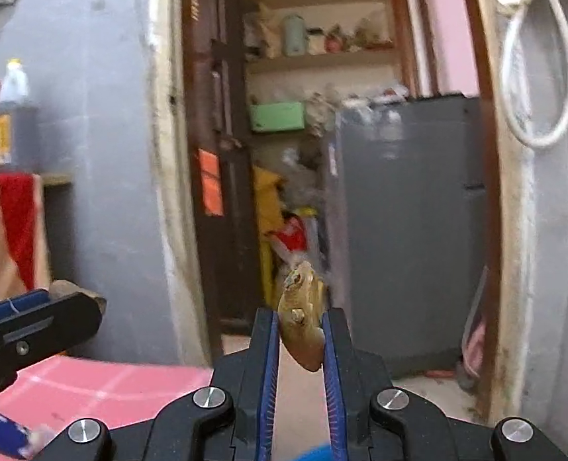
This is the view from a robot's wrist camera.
[request] Measure how far the brown scrap located at (300, 322) and the spot at pixel (537, 178) are from each other. [centimeters] Round it. Number only.
[reply] 78
[request] What's the additional depth of the spot at pixel (277, 141) compared with the brown scrap located at (300, 322)? [centimeters] Round it. Number only.
[reply] 171
[request] Tell me the distance from the camera to the spot at pixel (306, 125). [centimeters] Round it. Number only.
[reply] 184
[request] What is the depth value of the spot at pixel (331, 215)? [centimeters] Round it. Number only.
[reply] 139
[request] Where along the depth axis is the spot at pixel (537, 178), counting from the camera? [centimeters] Round it. Number only.
[reply] 70
[request] Which one is less deep in the scene, the spot at pixel (114, 156) or the spot at pixel (358, 28)?
[reply] spot at pixel (114, 156)
